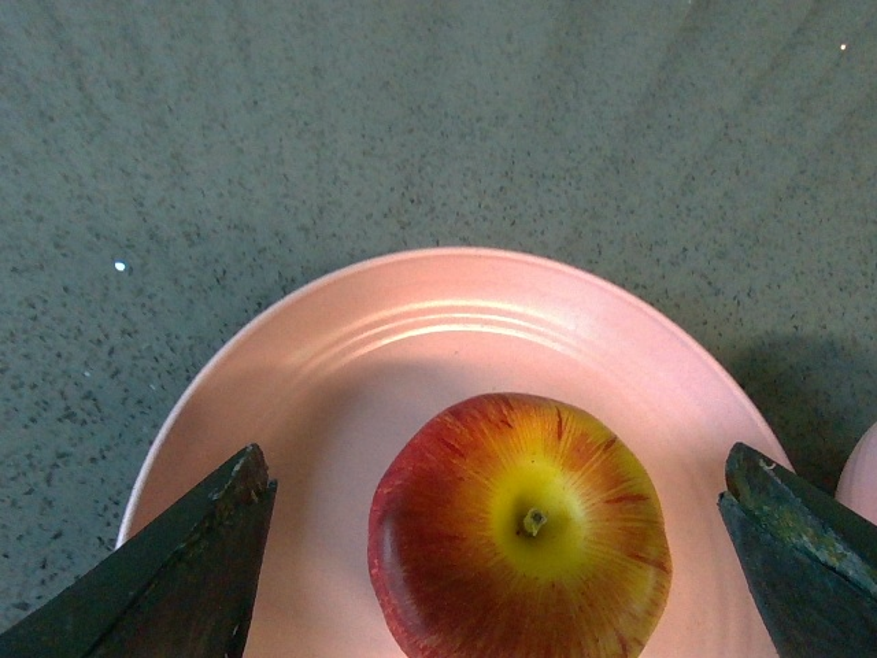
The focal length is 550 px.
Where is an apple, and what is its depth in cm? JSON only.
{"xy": [518, 538], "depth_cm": 11.2}
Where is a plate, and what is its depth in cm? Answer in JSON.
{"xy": [330, 380], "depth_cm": 18.4}
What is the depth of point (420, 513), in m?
0.113
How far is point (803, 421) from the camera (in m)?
0.212
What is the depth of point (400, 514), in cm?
11.4
